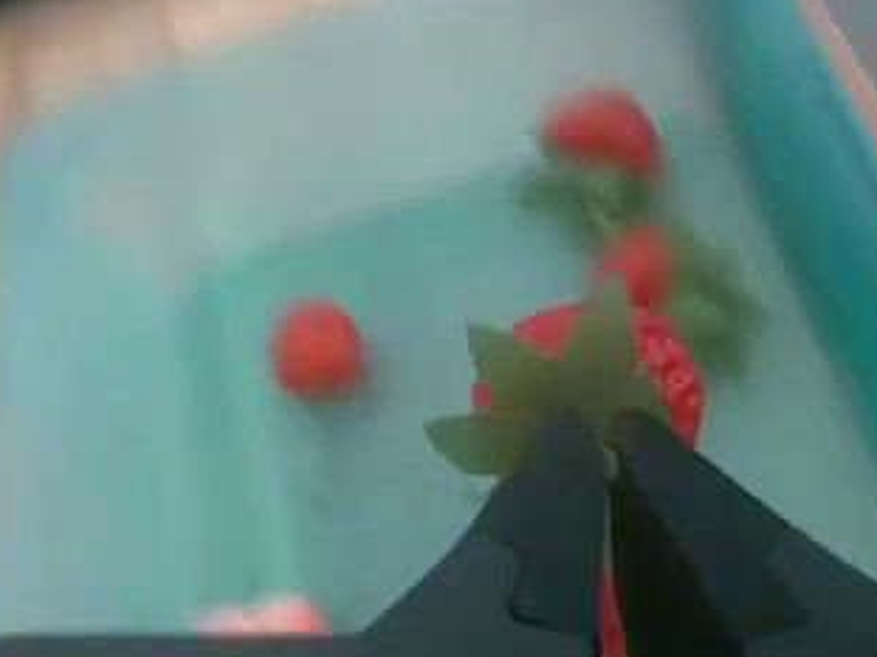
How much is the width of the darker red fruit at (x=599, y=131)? 1.9 centimetres.
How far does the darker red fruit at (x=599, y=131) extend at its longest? 3.0 centimetres.
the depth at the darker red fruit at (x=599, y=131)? 24.3 centimetres.
